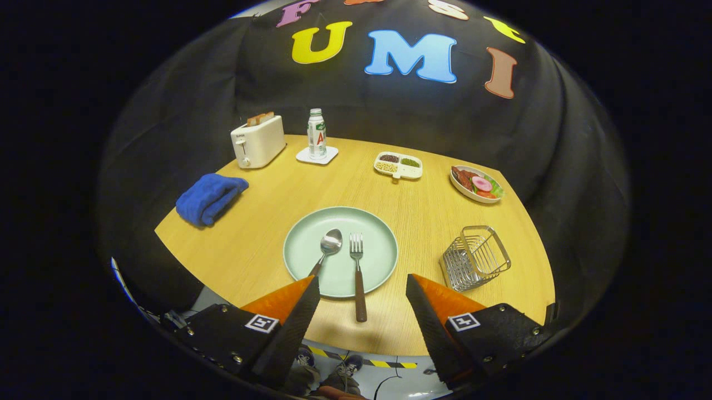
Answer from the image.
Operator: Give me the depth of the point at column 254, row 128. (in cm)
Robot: Estimated at 46.6 cm.
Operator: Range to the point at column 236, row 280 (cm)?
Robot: 25.7 cm from the camera.
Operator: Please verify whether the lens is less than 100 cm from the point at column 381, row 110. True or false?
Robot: True.
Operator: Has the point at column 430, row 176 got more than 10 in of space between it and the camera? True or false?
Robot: True.
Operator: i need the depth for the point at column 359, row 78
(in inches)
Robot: About 23.0 in from the camera.
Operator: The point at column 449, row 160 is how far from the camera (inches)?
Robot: That's 28.0 in.
